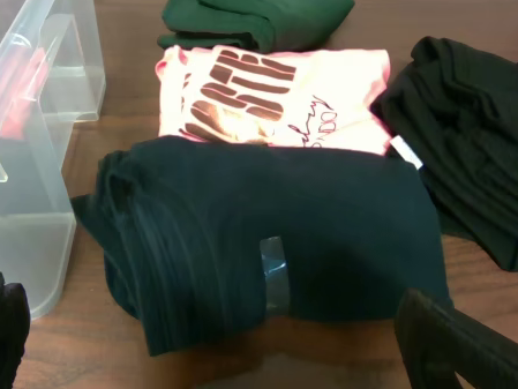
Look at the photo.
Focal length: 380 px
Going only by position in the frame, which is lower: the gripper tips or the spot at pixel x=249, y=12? The gripper tips.
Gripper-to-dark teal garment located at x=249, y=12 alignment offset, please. Right: 3 centimeters, up: 7 centimeters.
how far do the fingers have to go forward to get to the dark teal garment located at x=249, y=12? 27 centimeters.
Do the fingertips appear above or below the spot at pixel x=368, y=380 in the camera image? Above.
